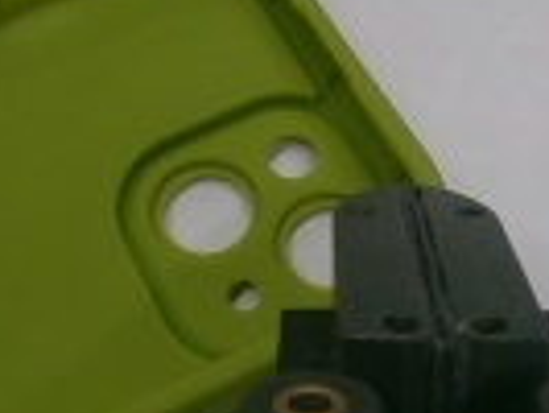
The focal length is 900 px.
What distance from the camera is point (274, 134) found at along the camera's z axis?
13.6cm

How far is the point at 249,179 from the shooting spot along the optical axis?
13.2 centimetres

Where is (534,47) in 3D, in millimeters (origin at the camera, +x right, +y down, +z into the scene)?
(42, -25, 142)

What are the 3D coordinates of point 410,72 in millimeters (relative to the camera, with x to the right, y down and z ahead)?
(22, -21, 140)

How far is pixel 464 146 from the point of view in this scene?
13.4 centimetres

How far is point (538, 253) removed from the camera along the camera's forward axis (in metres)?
0.125

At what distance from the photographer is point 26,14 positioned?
0.481 ft

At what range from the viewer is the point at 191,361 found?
114 mm

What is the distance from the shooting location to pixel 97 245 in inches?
5.02

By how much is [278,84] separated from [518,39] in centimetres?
3.9

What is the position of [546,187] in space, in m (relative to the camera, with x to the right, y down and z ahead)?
(0.040, -0.003, 0.130)

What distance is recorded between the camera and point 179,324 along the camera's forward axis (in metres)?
0.121

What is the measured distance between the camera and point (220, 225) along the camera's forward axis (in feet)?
0.422
